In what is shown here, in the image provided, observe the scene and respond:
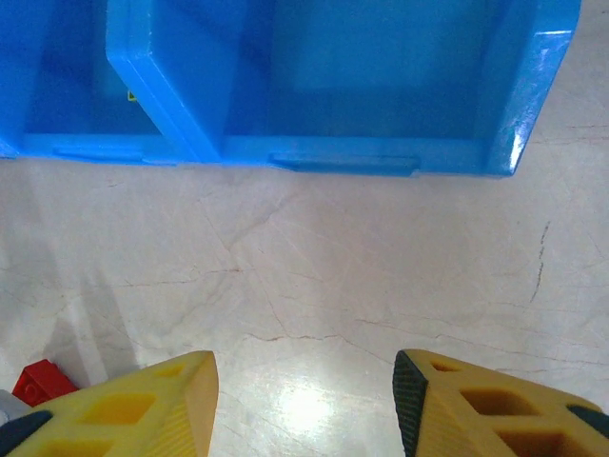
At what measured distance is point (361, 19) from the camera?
225mm

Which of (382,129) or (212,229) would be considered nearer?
(382,129)

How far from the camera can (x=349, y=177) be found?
23.5 cm

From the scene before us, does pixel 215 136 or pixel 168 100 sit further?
pixel 215 136

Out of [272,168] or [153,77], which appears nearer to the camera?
[153,77]

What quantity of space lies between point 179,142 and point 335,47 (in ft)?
0.377

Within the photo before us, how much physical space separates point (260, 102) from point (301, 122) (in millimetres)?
29

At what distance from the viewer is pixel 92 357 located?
12.26 inches

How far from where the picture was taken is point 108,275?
0.989 ft

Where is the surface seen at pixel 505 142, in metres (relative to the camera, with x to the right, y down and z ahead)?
(0.078, -0.033, 0.141)

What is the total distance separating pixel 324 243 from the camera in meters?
0.242

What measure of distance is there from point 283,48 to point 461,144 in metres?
0.140

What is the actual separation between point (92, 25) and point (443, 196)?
290mm

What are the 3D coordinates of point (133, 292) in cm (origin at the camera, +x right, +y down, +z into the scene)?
(-13.1, 5.0, 29.4)

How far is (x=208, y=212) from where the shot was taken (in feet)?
0.881

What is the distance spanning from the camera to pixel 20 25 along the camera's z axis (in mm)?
242

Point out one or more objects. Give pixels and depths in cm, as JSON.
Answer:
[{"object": "tray", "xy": [314, 86], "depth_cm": 23.6}, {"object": "small red brick", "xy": [38, 381], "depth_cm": 30.2}]

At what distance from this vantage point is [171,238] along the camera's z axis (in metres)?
0.280
